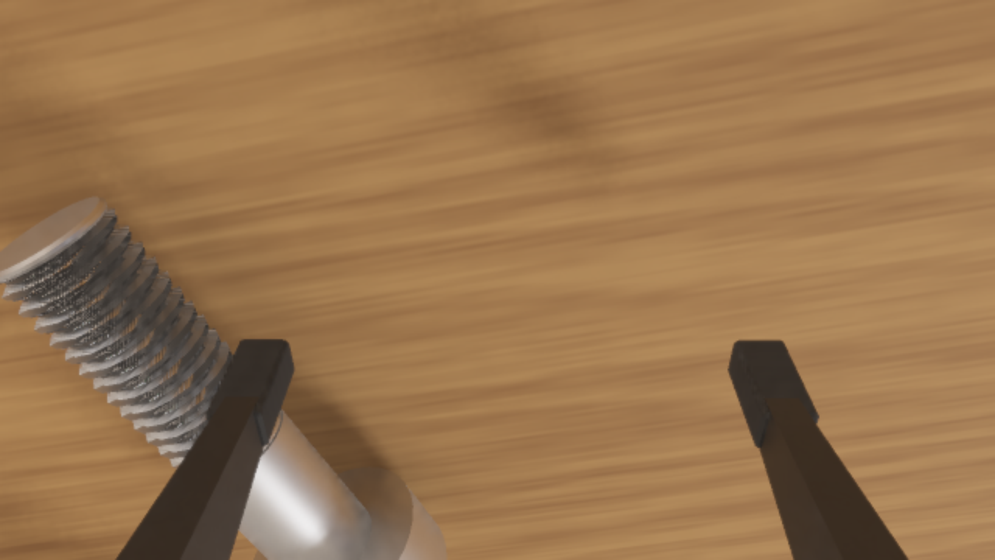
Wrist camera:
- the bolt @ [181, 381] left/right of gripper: left
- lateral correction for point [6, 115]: left
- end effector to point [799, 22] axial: 2.3 centimeters
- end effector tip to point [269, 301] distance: 5.0 centimeters
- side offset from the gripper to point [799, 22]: right by 4.3 centimeters
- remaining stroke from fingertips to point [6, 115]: 2.0 centimeters
